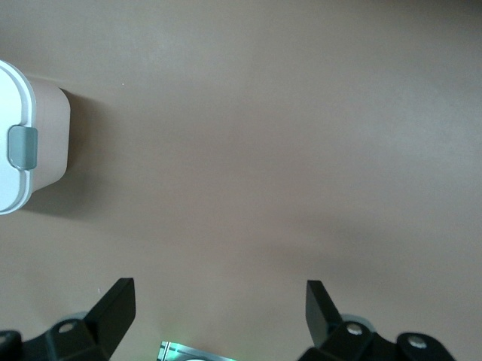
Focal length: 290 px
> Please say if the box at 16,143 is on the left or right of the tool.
left
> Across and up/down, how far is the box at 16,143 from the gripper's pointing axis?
Left 12.7 inches and up 3.4 inches.
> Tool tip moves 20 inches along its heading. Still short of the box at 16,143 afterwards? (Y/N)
N.
